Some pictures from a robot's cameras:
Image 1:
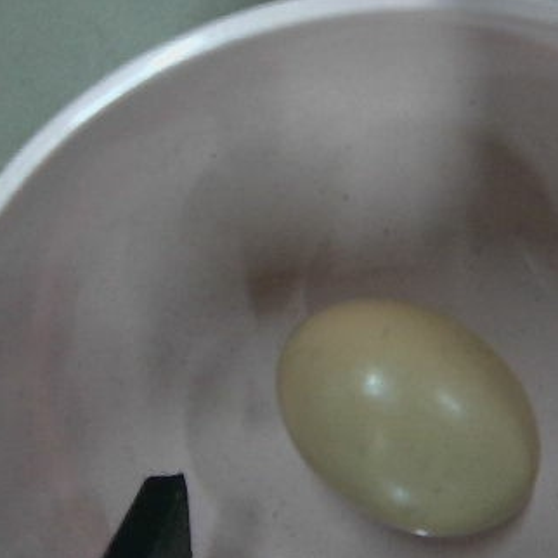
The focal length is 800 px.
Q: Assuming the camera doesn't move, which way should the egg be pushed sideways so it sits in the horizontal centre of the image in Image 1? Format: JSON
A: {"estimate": "left"}
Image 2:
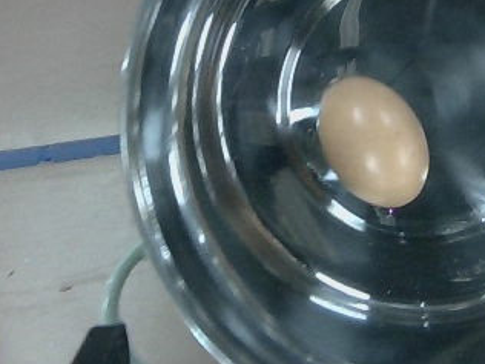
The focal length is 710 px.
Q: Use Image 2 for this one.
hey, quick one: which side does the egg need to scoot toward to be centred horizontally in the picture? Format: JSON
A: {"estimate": "left"}
